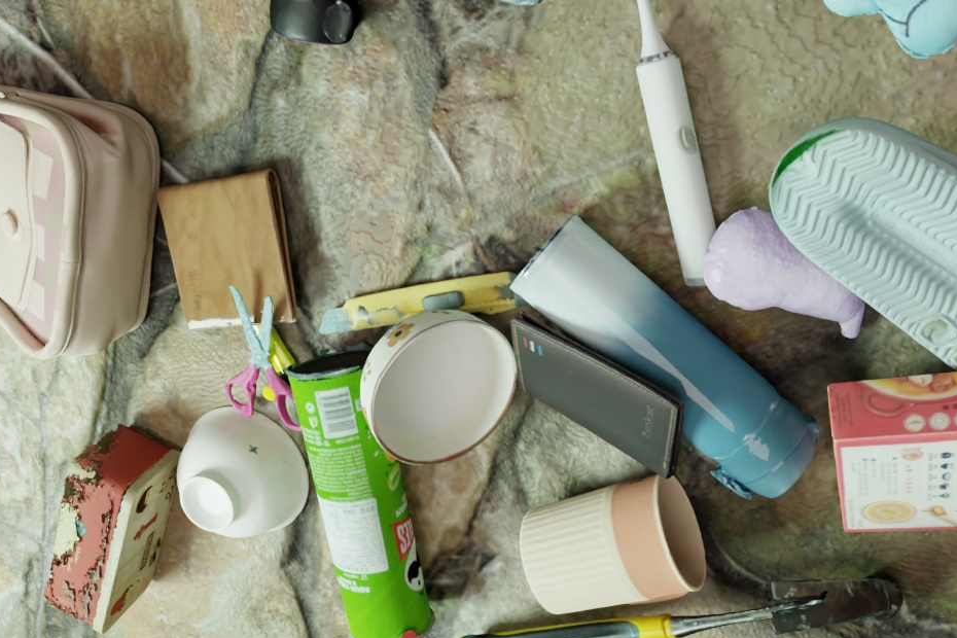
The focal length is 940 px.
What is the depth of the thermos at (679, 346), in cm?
61.0
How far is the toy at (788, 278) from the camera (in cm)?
56.8
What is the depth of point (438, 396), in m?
0.634
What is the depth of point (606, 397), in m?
0.607
